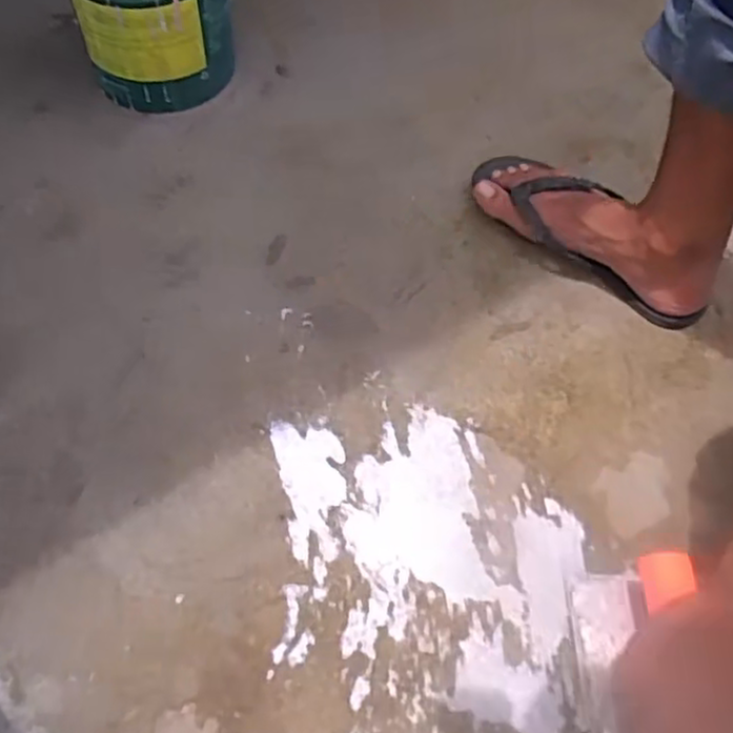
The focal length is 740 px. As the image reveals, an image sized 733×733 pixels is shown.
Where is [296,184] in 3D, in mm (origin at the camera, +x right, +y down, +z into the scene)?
(-73, -190, 745)

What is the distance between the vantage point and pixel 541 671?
0.560m

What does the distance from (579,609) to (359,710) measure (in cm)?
17.4

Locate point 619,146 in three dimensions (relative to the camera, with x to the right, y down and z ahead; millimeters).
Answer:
(276, -241, 795)

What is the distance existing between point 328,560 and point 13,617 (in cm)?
23.0

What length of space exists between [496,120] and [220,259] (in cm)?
35.1

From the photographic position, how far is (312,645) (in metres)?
0.552

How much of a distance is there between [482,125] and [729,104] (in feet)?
1.106

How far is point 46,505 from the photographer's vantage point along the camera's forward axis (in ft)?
1.868

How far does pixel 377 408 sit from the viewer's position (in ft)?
2.103

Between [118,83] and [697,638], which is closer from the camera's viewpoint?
[697,638]

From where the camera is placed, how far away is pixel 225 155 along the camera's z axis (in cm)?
75.3

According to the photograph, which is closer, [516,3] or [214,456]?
[214,456]

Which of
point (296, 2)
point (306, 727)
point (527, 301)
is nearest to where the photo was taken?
point (306, 727)

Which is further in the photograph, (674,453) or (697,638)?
(674,453)

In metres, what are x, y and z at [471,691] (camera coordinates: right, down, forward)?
(0.071, 0.222, 0.549)

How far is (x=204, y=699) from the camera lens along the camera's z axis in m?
0.530

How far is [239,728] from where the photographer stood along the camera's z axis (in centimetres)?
52.5

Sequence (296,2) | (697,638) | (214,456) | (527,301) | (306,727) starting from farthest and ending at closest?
(296,2) → (527,301) → (214,456) → (306,727) → (697,638)

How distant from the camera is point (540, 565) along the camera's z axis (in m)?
0.591

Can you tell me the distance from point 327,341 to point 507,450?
18.0cm

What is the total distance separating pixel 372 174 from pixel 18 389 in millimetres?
403

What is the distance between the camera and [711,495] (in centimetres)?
62.3
